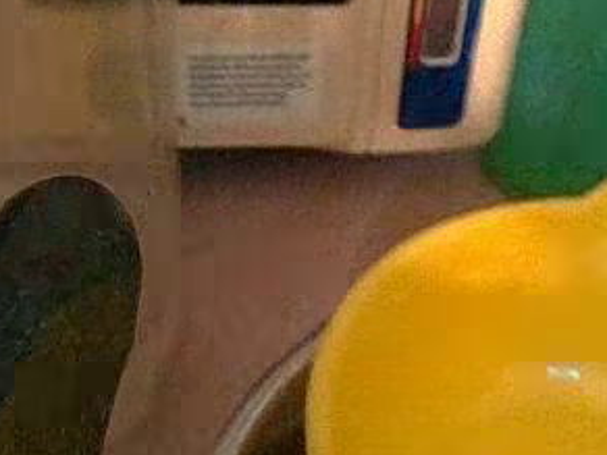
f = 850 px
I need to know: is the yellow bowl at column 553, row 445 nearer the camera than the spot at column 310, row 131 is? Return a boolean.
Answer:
true
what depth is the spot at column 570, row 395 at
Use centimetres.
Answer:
It's about 16.3 centimetres away.
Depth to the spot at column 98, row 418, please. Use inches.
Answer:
Maybe 3.5 inches.
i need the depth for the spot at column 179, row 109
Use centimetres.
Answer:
21.2 centimetres or so.
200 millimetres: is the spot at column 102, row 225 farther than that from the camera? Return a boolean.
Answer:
false
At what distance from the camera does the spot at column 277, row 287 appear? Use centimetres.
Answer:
The spot at column 277, row 287 sits about 20.9 centimetres away.
